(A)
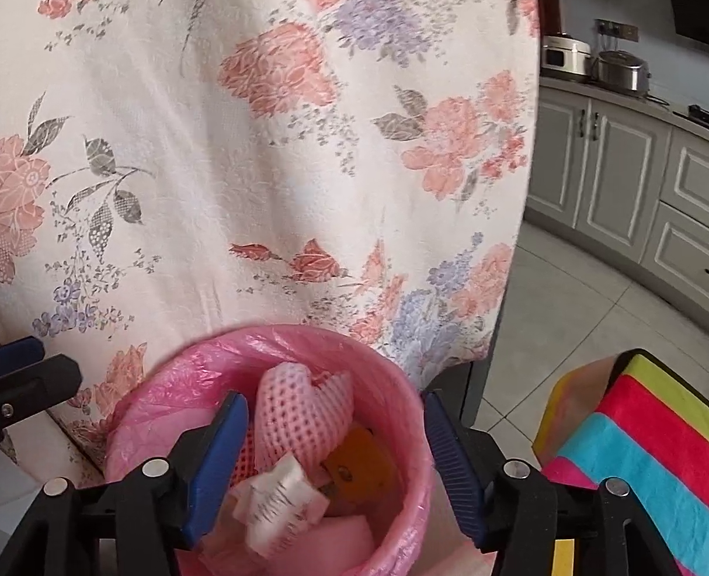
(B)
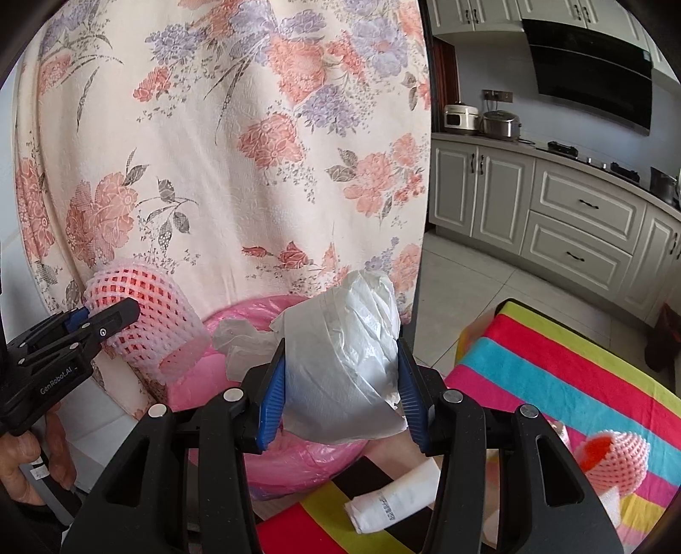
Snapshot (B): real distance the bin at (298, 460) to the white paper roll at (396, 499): 9.6 centimetres
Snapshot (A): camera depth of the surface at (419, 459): 19.7 centimetres
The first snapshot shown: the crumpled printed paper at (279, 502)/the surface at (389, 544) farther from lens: the crumpled printed paper at (279, 502)
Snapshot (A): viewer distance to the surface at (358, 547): 22.4 centimetres
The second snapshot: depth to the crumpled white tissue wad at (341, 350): 10.1 centimetres
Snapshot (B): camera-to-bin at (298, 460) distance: 17.2 centimetres
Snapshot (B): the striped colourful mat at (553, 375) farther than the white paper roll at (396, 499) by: 9.0 centimetres
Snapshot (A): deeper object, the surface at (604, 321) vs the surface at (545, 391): the surface at (604, 321)
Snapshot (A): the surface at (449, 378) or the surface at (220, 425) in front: the surface at (220, 425)
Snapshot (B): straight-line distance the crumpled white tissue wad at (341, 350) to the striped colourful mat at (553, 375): 35.1 centimetres
